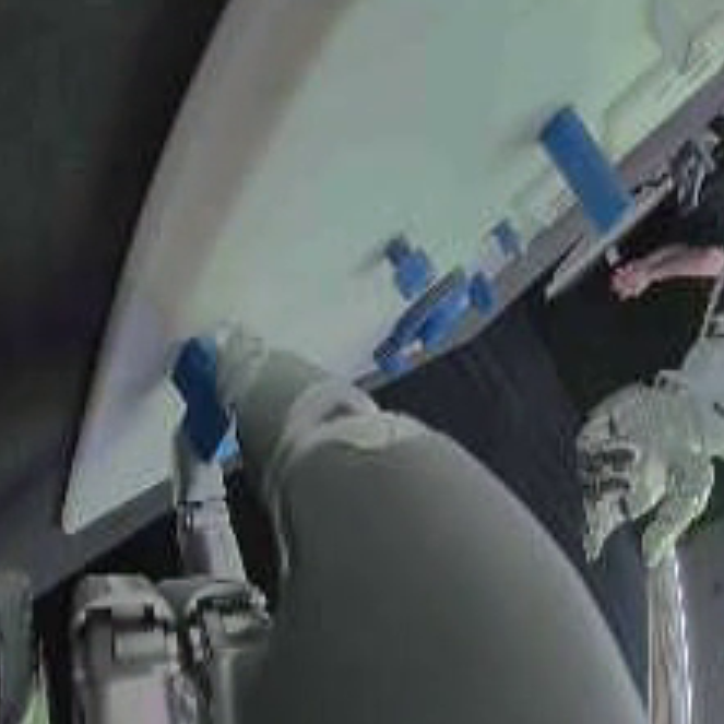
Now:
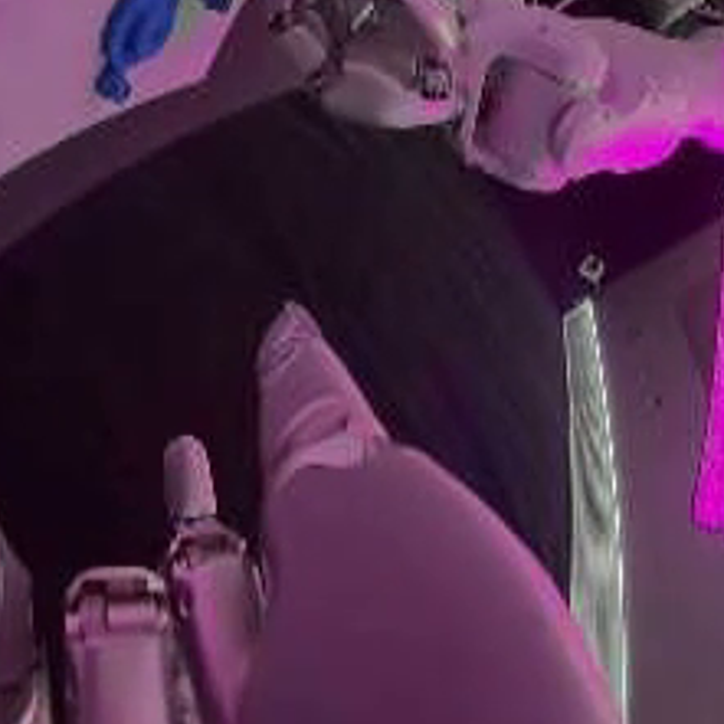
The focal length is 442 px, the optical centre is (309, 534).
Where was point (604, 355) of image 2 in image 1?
[687, 609]
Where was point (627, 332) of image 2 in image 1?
[711, 586]
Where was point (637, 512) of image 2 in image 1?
out of view
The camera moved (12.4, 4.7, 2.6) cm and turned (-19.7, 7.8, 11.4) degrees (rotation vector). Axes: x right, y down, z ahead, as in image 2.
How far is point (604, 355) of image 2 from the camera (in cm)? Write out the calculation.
Same point in image 1: (687, 609)
Lens distortion: too large to triangulate
Estimated depth: about 200.3 cm
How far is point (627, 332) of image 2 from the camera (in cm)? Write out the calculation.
Same point in image 1: (711, 586)
Lens distortion: too large to triangulate
Estimated depth: about 193.6 cm
